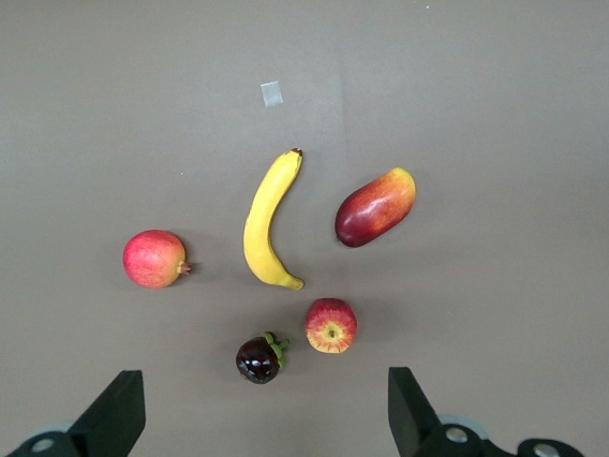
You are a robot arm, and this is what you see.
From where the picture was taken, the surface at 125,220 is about 57.7 centimeters away.
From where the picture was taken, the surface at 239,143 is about 55.8 centimeters away.
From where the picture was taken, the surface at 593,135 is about 54.8 centimeters away.
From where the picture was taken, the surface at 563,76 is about 53.7 centimeters away.
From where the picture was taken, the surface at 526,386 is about 60.3 centimeters away.
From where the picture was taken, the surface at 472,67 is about 53.7 centimeters away.
